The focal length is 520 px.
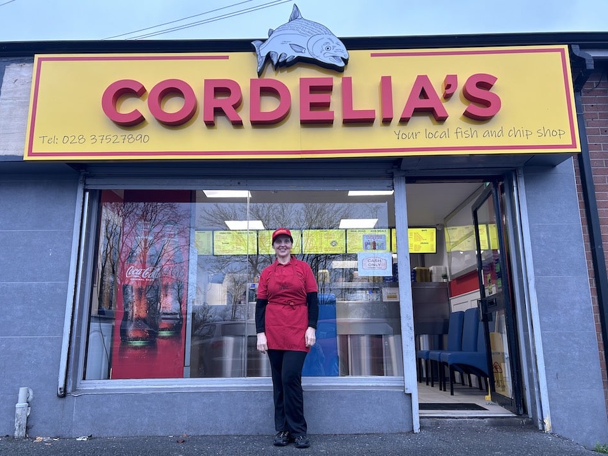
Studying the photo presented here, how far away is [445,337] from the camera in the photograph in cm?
820

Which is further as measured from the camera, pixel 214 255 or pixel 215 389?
pixel 214 255

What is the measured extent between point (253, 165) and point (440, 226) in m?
5.14

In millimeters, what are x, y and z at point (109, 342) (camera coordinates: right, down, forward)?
(-1865, 1094, 4958)

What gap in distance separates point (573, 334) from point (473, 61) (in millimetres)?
2585

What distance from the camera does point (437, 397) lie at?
240 inches

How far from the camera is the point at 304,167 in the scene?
4.93 metres

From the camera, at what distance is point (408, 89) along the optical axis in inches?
183

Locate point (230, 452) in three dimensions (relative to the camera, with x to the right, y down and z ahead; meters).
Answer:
(-0.55, 1.68, 3.88)

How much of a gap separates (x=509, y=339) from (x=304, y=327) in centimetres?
219

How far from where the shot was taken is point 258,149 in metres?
4.57

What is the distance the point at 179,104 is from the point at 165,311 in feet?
6.58

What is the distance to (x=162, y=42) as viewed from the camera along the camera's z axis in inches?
192

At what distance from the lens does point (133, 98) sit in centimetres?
470

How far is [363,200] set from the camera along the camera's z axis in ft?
17.1

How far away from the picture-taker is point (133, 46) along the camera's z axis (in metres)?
4.85

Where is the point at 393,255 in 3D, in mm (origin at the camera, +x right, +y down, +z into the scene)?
(873, 263, 5039)

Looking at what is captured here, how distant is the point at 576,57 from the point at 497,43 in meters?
0.73

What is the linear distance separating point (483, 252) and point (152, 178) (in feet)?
12.3
